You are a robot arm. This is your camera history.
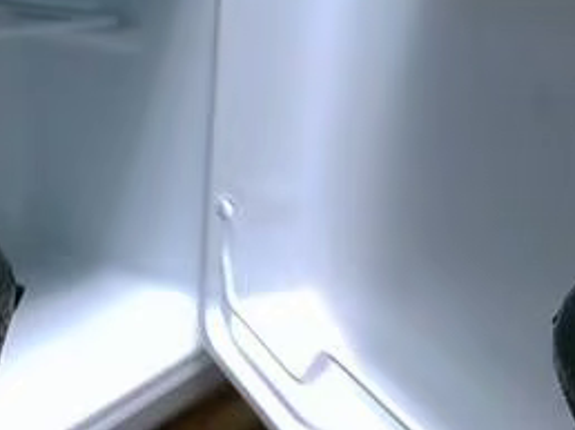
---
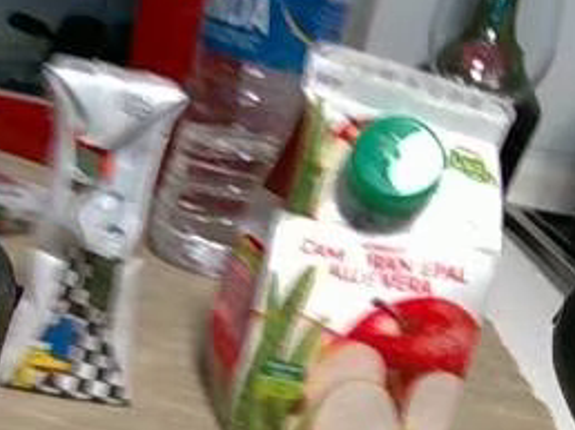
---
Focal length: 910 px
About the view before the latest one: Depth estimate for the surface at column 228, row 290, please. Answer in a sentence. I'd say 0.467 m.
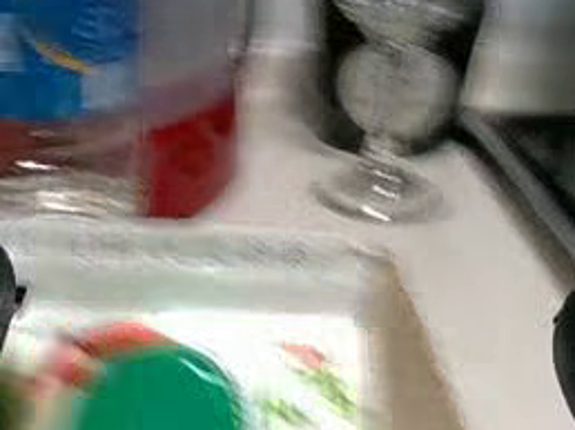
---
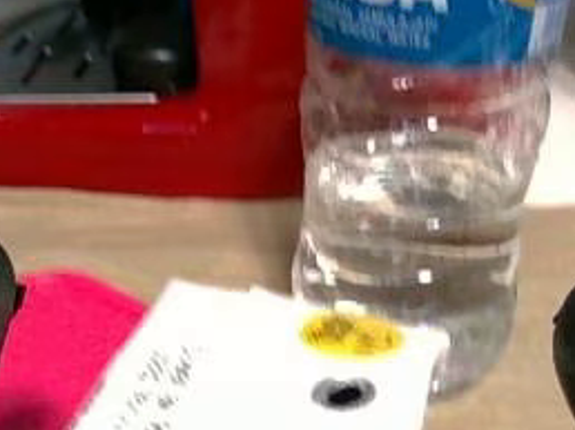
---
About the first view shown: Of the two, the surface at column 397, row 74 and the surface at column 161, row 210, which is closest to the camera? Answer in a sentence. It's the surface at column 397, row 74.
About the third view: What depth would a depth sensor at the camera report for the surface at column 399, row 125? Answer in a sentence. I'd estimate 0.478 m.
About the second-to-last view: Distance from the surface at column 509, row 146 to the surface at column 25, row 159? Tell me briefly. Straight line: 0.327 m.
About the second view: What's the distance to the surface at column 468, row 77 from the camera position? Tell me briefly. Estimated at 0.603 m.
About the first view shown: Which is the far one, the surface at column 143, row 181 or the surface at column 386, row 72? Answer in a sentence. The surface at column 143, row 181 sits farther back.
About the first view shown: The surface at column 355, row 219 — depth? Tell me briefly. Depth: 0.437 m.
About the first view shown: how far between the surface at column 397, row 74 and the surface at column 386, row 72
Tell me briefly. Roughly 0.007 m in a straight line.
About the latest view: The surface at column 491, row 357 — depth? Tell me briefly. 0.255 m.
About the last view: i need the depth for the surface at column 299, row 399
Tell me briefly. Close to 0.104 m.
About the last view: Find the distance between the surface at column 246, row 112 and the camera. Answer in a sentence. The surface at column 246, row 112 sits about 0.348 m away.
